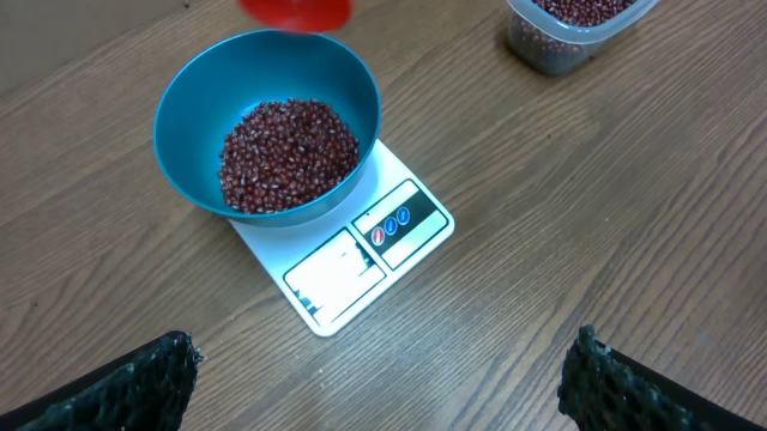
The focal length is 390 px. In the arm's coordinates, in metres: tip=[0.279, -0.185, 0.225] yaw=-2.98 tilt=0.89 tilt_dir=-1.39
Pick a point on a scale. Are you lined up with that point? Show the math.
Scale: pixel (358, 259)
Going straight down, the gripper lands at: (386, 381)
Error right in the image ≈ -0.024 m
Error up in the image ≈ 0.094 m
Image right, in the arm's axes = (cos(yaw), sin(yaw)) = (cos(-2.98), sin(-2.98)) = (-0.987, -0.161)
Image up, in the arm's axes = (-sin(yaw), cos(yaw)) = (0.161, -0.987)
Move = error right × image right + error up × image up = -0.024 × (-0.987, -0.161) + 0.094 × (0.161, -0.987) = (0.039, -0.089) m
New position = tip + move = (0.279, -0.185) + (0.039, -0.089) = (0.318, -0.274) m
Length of the move = √(0.039² + (-0.089)²) = 0.097 m
Lined up (within 0.02 m)? 0.097 ≥ 0.02, so no
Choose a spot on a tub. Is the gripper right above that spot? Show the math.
Tub: pixel (575, 29)
Going straight down, the gripper lands at: (386, 381)
Error right in the image ≈ 0.171 m
Error up in the image ≈ 0.295 m
Image right, in the arm's axes = (cos(yaw), sin(yaw)) = (cos(-2.98), sin(-2.98)) = (-0.987, -0.161)
Image up, in the arm's axes = (-sin(yaw), cos(yaw)) = (0.161, -0.987)
Move = error right × image right + error up × image up = 0.171 × (-0.987, -0.161) + 0.295 × (0.161, -0.987) = (-0.121, -0.319) m
New position = tip + move = (0.279, -0.185) + (-0.121, -0.319) = (0.158, -0.504) m
Length of the move = √((-0.121)² + (-0.319)²) = 0.341 m
Lined up (within 0.02 m)? 0.341 ≥ 0.02, so no
